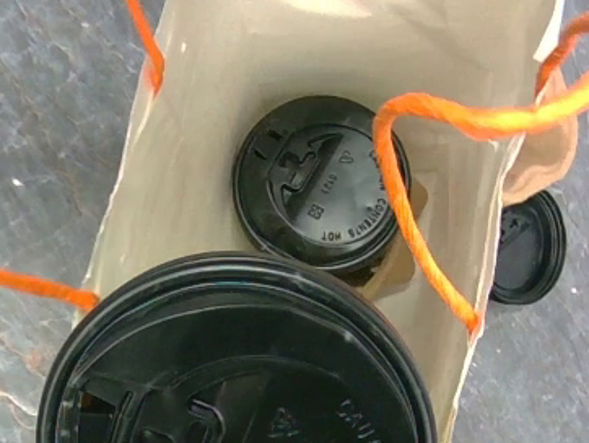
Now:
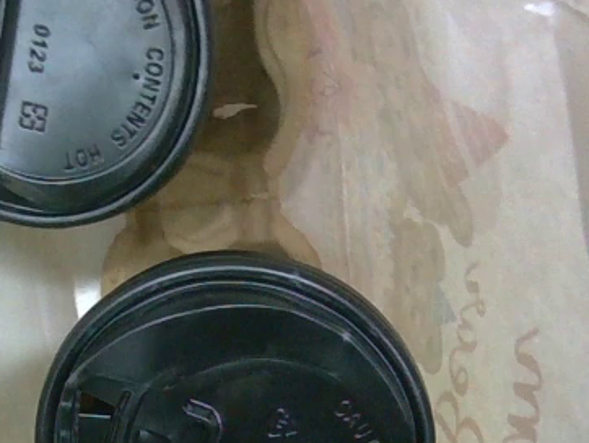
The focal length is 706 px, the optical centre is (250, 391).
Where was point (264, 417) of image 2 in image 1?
moved
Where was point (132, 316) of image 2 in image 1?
moved
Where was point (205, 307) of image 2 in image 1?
moved
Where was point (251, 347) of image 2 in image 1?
moved
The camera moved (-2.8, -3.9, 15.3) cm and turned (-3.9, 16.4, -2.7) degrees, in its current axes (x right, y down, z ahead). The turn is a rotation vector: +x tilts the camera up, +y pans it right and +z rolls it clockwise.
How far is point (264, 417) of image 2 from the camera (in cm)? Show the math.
In image 1: it moved, so can't triangulate
Depth ≈ 14.3 cm
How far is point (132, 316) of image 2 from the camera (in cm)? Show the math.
In image 1: it moved, so can't triangulate
Depth ≈ 14.1 cm
